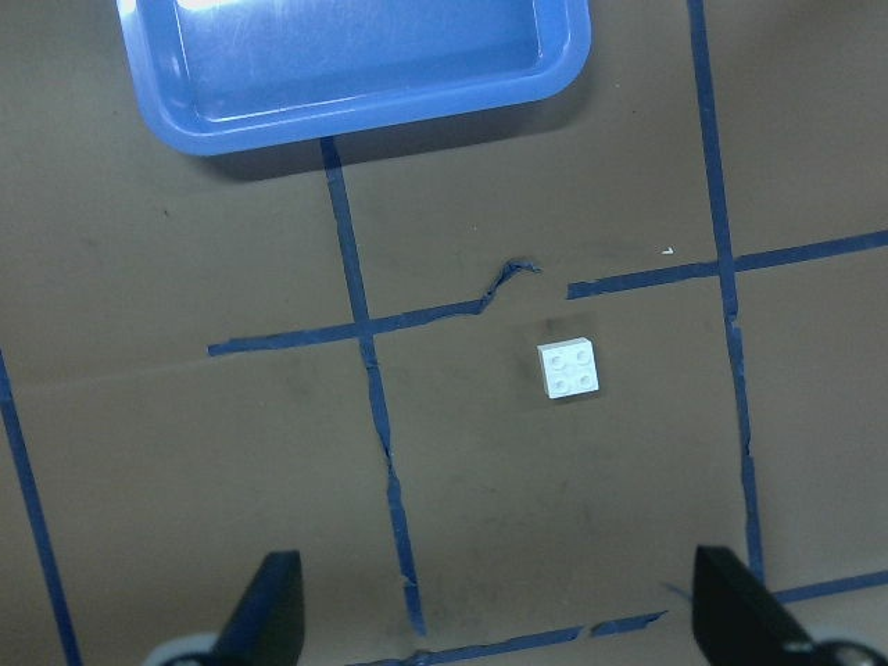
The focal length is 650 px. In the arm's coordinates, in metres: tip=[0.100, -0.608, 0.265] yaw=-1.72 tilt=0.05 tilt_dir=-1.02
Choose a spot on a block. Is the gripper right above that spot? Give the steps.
Block: pixel (565, 361)
Spot straight below the gripper: (449, 390)
Gap right in the image ≈ 0.071 m
Gap up in the image ≈ 0.021 m
Image right, in the arm's axes = (cos(yaw), sin(yaw)) = (cos(-1.72), sin(-1.72)) = (-0.149, -0.989)
Image up, in the arm's axes = (-sin(yaw), cos(yaw)) = (0.989, -0.149)
Move = gap right × image right + gap up × image up = 0.071 × (-0.149, -0.989) + 0.021 × (0.989, -0.149) = (0.010, -0.073) m
Goal = tip + move = (0.100, -0.608) + (0.010, -0.073) = (0.110, -0.681) m
Distance to move = √(0.010² + (-0.073)²) = 0.074 m
Lined up (within 0.02 m)? 0.074 ≥ 0.02, so no
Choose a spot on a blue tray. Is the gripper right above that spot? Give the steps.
Blue tray: pixel (232, 75)
Spot straight below the gripper: (449, 390)
Gap right in the image ≈ -0.131 m
Gap up in the image ≈ 0.201 m
Image right, in the arm's axes = (cos(yaw), sin(yaw)) = (cos(-1.72), sin(-1.72)) = (-0.149, -0.989)
Image up, in the arm's axes = (-sin(yaw), cos(yaw)) = (0.989, -0.149)
Move = gap right × image right + gap up × image up = -0.131 × (-0.149, -0.989) + 0.201 × (0.989, -0.149) = (0.218, 0.100) m
Goal = tip + move = (0.100, -0.608) + (0.218, 0.100) = (0.318, -0.508) m
Distance to move = √(0.218² + 0.100²) = 0.240 m
Lined up (within 0.02 m)? 0.240 ≥ 0.02, so no
